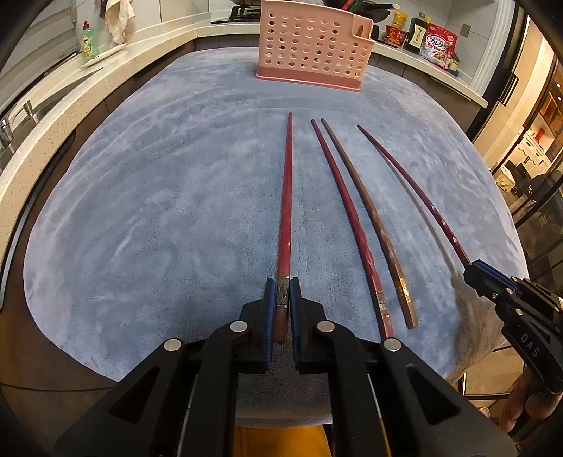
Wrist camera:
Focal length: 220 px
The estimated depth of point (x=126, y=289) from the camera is 4.8 in.
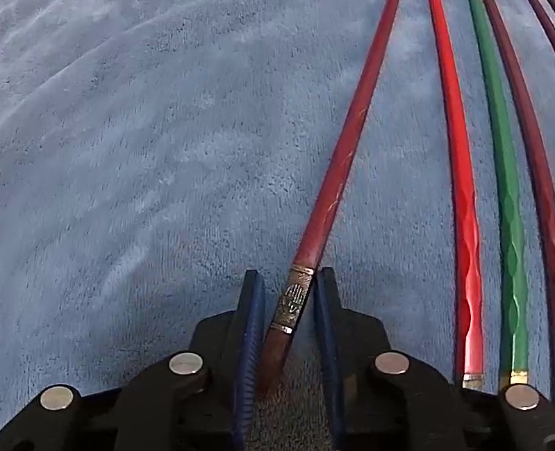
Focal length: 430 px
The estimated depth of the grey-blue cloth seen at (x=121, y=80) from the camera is 6.2 in.
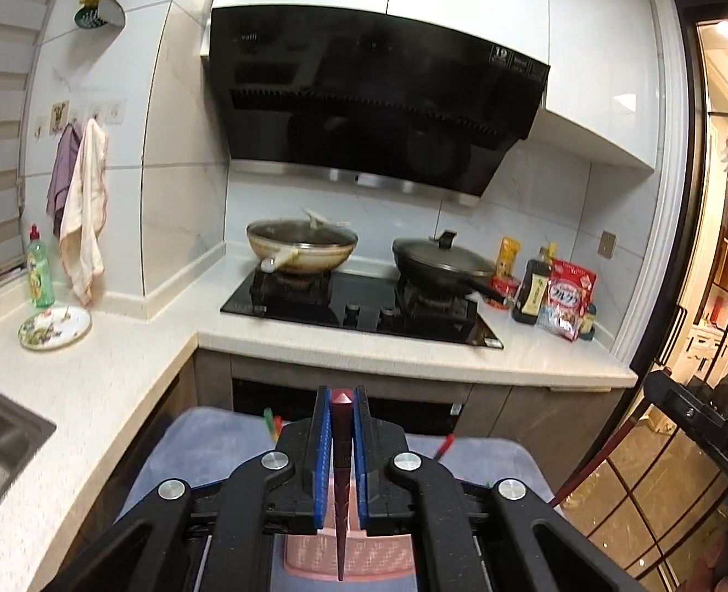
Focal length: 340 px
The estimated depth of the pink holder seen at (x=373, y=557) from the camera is 11.4 in.
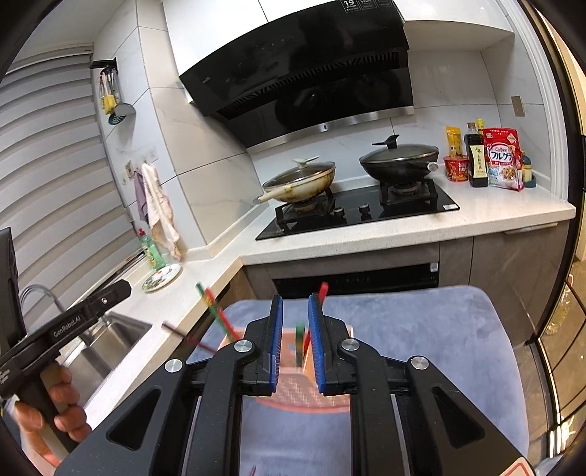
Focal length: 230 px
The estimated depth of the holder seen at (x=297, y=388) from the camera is 10.2 in.
